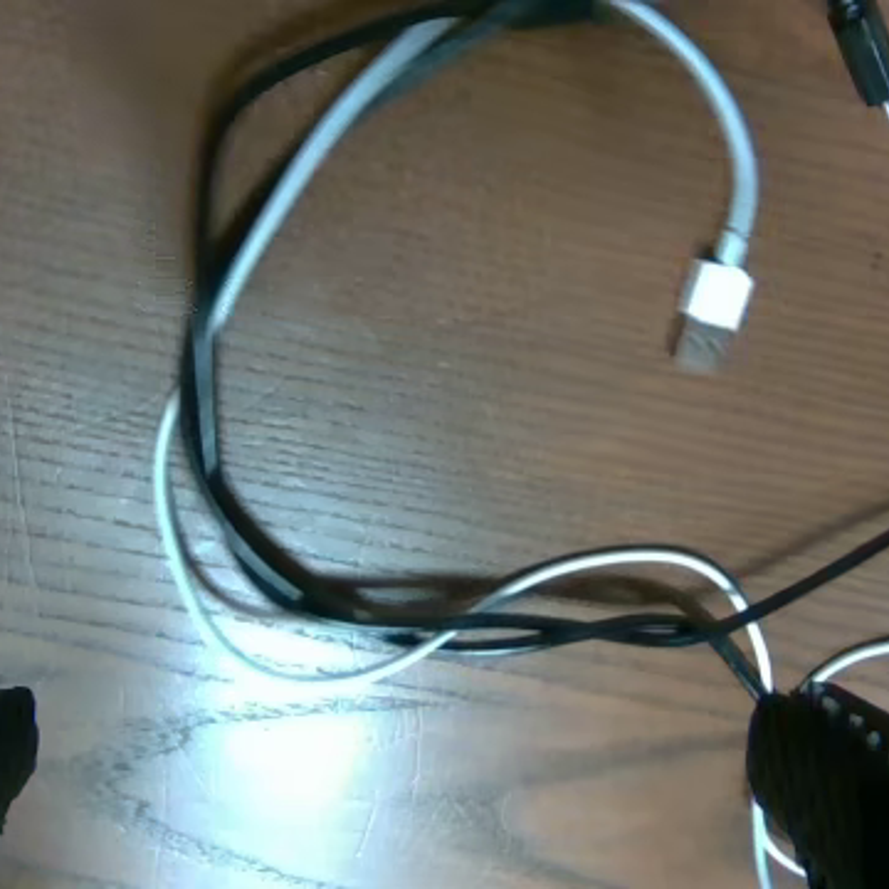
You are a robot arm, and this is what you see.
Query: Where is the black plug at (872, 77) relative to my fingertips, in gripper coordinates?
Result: The gripper should go 11.4 cm right, 6.8 cm up and 13.9 cm forward.
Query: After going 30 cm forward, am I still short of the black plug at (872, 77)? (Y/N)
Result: N.
